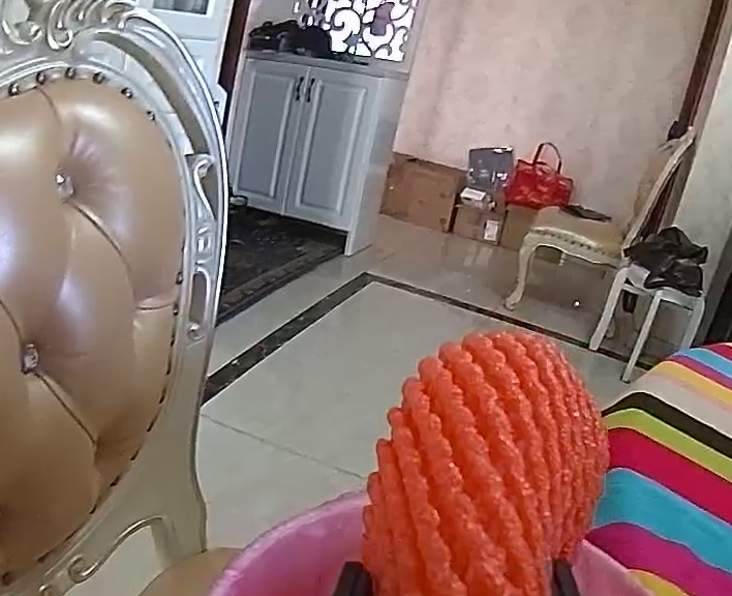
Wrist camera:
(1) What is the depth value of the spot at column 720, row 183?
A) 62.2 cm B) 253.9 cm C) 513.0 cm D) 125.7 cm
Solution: B
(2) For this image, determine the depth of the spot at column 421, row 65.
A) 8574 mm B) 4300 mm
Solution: B
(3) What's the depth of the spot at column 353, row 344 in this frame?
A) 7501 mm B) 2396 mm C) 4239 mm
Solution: B
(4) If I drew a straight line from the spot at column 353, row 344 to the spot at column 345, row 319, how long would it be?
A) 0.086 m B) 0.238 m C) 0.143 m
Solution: B
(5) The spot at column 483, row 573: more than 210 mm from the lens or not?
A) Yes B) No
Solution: B
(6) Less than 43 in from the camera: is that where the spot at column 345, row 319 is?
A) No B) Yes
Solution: A
